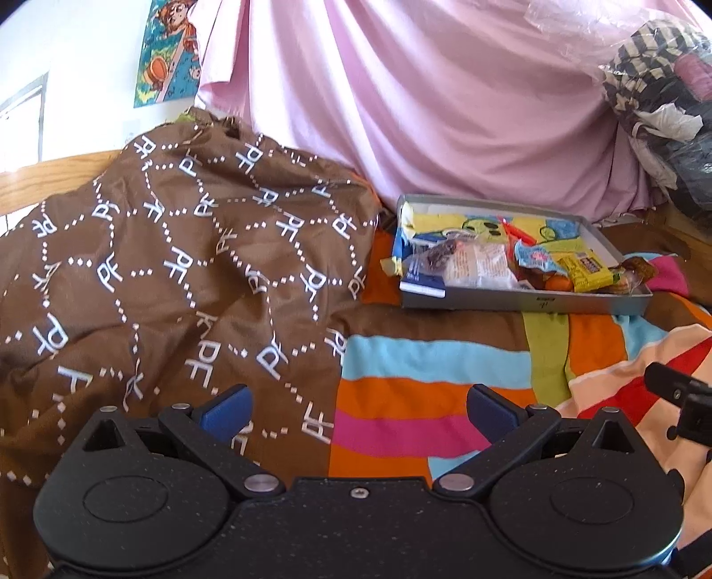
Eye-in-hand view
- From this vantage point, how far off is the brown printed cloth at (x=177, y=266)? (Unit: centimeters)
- About 28 centimeters
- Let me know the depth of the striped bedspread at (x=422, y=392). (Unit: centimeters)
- About 28 centimeters
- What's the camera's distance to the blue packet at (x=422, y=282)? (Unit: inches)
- About 13 inches
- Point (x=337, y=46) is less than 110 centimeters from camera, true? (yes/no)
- Yes
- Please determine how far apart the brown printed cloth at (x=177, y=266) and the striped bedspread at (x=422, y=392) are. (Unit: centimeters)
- About 25 centimeters
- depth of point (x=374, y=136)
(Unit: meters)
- About 0.54 meters
